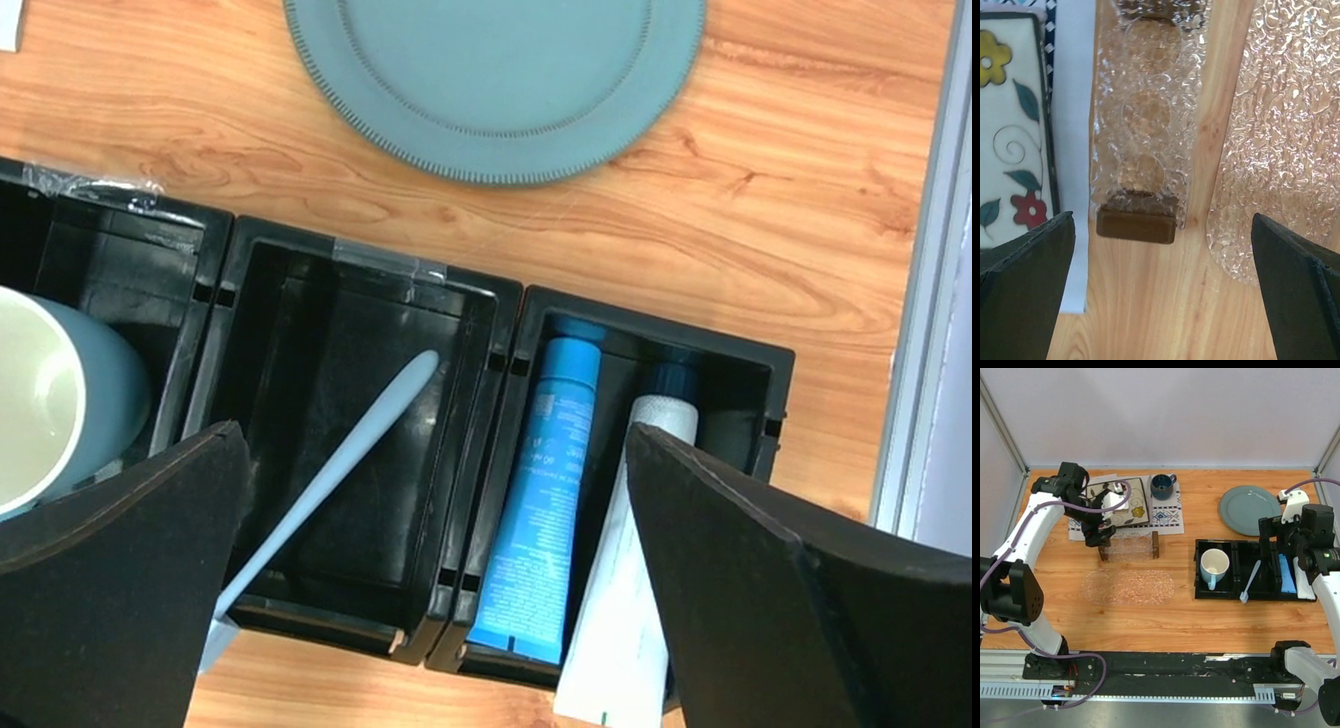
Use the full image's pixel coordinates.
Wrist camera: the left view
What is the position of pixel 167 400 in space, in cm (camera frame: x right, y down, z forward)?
(-12.5, 1.5, 24.7)

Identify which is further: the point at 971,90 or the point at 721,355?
the point at 971,90

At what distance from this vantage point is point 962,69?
16.22 inches

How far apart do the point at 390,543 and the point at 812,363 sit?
25.0 cm

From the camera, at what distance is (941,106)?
1.298 ft

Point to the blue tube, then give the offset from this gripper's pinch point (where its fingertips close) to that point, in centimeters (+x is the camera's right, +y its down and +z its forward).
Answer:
(541,501), offset (4.2, 4.6, 15.4)

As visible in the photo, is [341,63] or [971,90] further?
[971,90]

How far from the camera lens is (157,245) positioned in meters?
0.317

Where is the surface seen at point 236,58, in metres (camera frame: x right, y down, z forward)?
(-0.132, -0.161, 0.332)

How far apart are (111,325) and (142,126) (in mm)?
105

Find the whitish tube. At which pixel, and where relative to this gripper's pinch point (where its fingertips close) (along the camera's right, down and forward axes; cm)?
(620, 592), offset (7.7, 8.6, 15.0)

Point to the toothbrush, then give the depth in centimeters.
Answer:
[333,473], 29.9 centimeters

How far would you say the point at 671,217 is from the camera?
1.190 ft

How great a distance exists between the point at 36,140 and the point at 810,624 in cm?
38.7

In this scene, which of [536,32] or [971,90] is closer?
[536,32]

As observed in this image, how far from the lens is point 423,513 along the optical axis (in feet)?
1.084

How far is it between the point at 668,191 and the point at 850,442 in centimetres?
17.1

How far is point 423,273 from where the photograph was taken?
0.262 meters

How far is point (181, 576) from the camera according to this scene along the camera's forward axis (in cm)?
10.5

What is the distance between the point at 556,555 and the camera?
301mm
